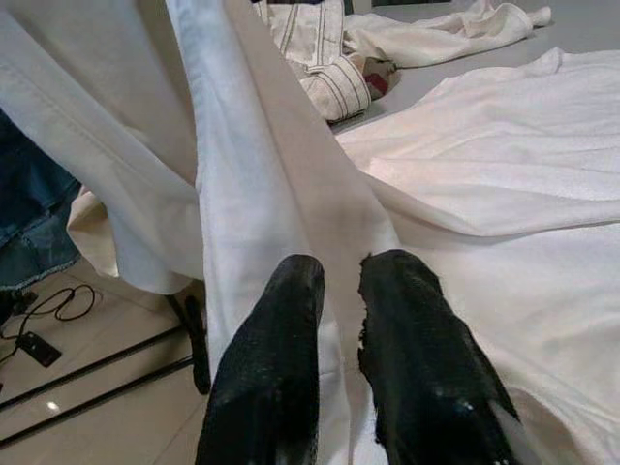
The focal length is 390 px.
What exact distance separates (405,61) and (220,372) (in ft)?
1.926

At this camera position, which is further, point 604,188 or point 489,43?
point 489,43

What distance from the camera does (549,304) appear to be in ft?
0.628

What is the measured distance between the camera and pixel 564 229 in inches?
9.13

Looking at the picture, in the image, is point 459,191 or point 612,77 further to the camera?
point 612,77

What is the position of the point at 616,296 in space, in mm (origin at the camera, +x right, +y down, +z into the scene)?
(149, 34, 188)

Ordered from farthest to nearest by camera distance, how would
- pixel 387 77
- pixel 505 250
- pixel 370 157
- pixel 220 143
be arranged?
1. pixel 387 77
2. pixel 370 157
3. pixel 505 250
4. pixel 220 143

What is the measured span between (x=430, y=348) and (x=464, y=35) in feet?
2.034

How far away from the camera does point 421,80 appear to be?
1.689 ft

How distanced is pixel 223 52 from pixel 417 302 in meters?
0.109

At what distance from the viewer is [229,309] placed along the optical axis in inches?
5.31

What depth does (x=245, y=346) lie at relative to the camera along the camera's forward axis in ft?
0.215

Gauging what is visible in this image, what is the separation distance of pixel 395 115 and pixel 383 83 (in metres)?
0.121

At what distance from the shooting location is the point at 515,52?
51.7 centimetres

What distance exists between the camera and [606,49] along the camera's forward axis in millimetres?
450

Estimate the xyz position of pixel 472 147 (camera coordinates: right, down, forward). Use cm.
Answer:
(13.5, -6.6, 32.4)

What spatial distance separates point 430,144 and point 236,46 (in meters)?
0.246

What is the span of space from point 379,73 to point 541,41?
0.751 feet

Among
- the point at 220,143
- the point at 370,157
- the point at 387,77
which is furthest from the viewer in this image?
the point at 387,77

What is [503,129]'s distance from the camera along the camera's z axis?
13.34 inches

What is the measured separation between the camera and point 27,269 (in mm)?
926

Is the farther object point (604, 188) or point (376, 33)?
point (376, 33)

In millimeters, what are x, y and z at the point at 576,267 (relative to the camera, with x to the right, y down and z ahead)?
(144, 22, 208)
